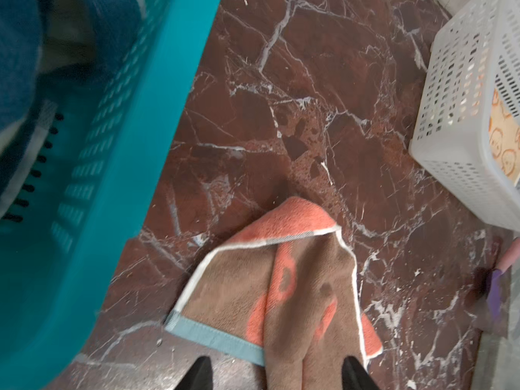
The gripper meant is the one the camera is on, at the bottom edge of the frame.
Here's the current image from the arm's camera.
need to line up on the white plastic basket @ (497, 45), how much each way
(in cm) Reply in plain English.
22.9 centimetres right and 12.4 centimetres up in the gripper frame.

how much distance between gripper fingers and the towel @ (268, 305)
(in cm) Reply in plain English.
My estimate: 15.1 centimetres.

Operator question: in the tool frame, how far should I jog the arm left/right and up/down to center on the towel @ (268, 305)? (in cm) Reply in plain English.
The sideways and vertical offset from the gripper's axis to the towel @ (268, 305) is 0.7 centimetres left and 8.5 centimetres down.

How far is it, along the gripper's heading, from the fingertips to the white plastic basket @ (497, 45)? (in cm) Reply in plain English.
Approximately 24.9 centimetres.

